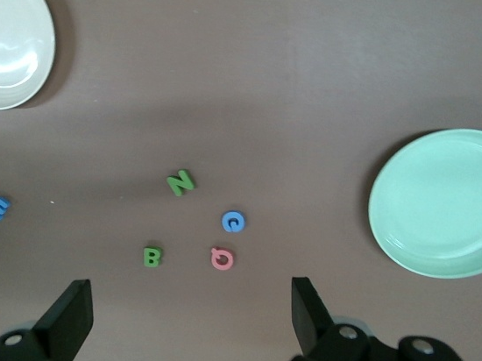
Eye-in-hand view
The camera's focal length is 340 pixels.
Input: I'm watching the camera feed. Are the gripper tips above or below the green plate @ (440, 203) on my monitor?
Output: In the image, the gripper tips are below the green plate @ (440, 203).
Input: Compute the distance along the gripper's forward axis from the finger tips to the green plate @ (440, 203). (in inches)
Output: It's 10.8 inches.
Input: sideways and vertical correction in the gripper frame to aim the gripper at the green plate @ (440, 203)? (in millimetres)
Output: It's 312 millimetres right and 29 millimetres down in the gripper's frame.
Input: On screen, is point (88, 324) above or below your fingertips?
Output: Point (88, 324) appears below the fingertips in the image.
